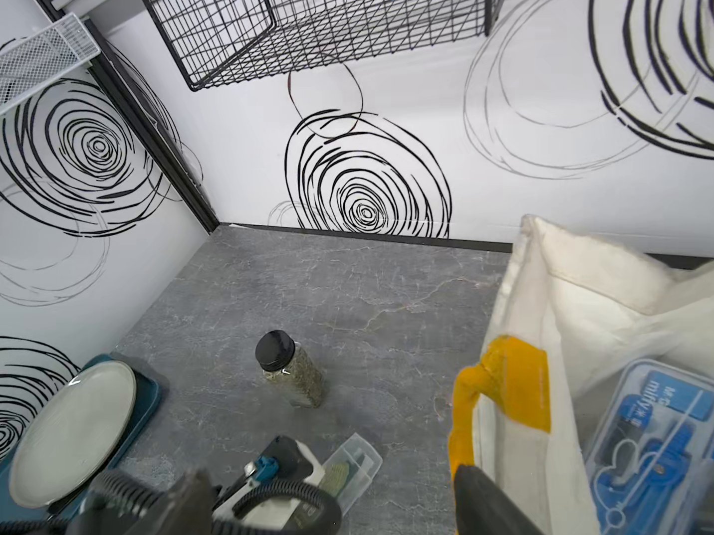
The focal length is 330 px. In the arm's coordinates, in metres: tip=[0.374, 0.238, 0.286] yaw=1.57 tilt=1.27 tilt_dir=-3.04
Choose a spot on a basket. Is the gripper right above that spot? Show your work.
Basket: at (271, 33)
Where the gripper would land: below the picture
Error right in the picture ≈ -0.060 m
Error up in the picture ≈ 0.424 m
Picture right, in the arm's axes = (cos(yaw), sin(yaw)) = (cos(1.57), sin(1.57)) = (0.001, 1.000)
Picture up, in the arm's axes = (-sin(yaw), cos(yaw)) = (-1.000, 0.001)
Move = error right × picture right + error up × picture up = -0.060 × (0.001, 1.000) + 0.424 × (-1.000, 0.001) = (-0.424, -0.060) m
New position = tip + move = (0.374, 0.238) + (-0.424, -0.060) = (-0.050, 0.178) m
Length of the move = √((-0.424)² + (-0.060)²) = 0.428 m
Lined up (within 0.02 m)? 0.428 ≥ 0.02, so no
